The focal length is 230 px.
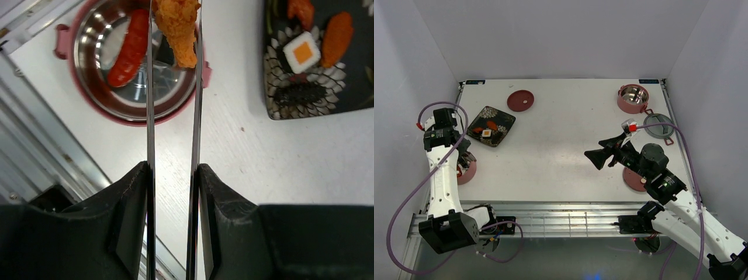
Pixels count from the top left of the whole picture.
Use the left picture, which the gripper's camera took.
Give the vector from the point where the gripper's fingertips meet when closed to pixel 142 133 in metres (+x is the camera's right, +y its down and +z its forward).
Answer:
(-0.052, -0.029, 0.182)

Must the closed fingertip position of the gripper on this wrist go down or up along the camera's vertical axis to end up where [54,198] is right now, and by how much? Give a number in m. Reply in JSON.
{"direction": "down", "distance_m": 0.068}

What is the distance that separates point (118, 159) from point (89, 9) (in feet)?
0.639

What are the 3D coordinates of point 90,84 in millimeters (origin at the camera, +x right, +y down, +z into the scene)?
(-105, -65, 260)

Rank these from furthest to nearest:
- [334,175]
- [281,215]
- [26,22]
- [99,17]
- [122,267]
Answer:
[334,175] > [26,22] > [99,17] > [122,267] > [281,215]

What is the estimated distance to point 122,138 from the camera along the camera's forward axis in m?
0.331

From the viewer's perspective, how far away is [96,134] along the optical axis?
0.326 m

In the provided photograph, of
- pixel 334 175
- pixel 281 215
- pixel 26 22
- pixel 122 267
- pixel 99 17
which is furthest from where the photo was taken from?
pixel 334 175

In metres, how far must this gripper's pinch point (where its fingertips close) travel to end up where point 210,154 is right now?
0.205

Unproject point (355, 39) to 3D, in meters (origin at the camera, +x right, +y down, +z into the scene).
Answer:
(0.234, -0.140, 0.308)

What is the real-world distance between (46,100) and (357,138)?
47.0 cm

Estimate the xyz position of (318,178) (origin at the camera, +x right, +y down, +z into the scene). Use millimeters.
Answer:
(226, 61, 379)

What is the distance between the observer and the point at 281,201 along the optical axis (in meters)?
0.385

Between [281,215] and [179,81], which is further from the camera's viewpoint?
[179,81]

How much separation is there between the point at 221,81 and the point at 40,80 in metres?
0.242

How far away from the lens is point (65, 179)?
349 millimetres

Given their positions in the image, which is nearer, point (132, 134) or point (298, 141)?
point (132, 134)

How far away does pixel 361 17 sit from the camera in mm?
298

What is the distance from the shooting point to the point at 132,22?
0.257m

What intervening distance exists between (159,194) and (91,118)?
0.152 m

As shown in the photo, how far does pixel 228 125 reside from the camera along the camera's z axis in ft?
1.111

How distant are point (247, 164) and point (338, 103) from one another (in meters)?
0.155

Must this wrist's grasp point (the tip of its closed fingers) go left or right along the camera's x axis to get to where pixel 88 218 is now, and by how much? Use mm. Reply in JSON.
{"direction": "left", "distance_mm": 18}

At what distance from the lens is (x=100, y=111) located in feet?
0.838

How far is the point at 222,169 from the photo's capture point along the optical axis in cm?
35.9

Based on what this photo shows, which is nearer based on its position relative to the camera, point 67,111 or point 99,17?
point 99,17
